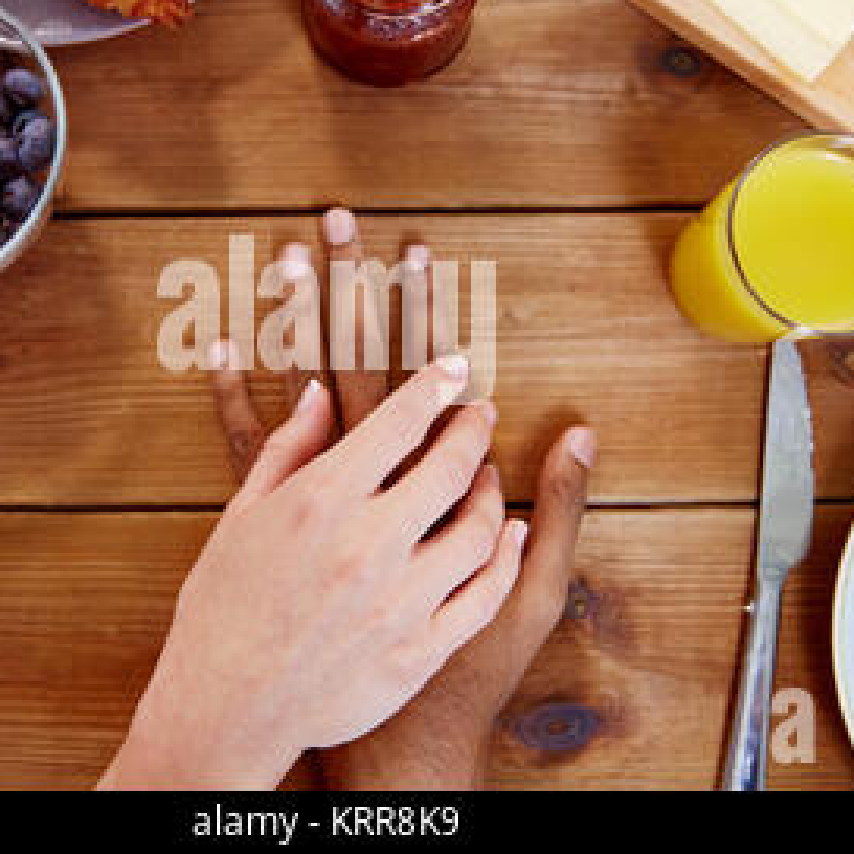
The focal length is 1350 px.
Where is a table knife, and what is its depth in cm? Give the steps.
Location: (773, 560)
Edge pixels: (745, 789), (795, 343)
Size in pixels = √((795 − 745)² + (789 − 343)²) = 449 px
Physical size ≈ 17.6 cm
Depth = focal length × physical size / size in pixels = 1350 × 17.6 / 449 = 52.9 cm
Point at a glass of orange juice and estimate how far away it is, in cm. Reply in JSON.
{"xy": [805, 246], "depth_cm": 52.1}
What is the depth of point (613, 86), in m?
0.555
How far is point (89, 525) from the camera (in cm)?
54.4
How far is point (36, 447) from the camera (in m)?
0.545
